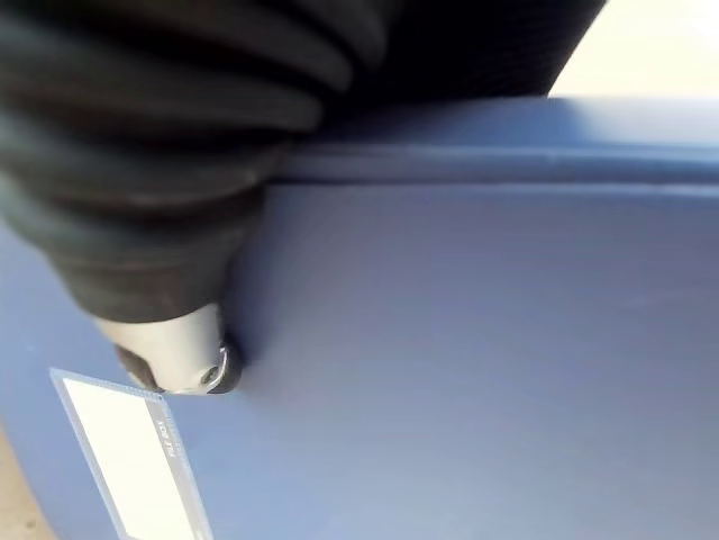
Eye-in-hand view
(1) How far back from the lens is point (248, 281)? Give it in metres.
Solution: about 0.091 metres
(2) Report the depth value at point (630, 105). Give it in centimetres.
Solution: about 6.9 centimetres
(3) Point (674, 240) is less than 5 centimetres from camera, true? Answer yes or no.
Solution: no
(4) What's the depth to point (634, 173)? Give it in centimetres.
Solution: about 6.2 centimetres
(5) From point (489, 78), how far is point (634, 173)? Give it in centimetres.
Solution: about 4.3 centimetres
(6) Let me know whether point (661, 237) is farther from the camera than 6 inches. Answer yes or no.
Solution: no
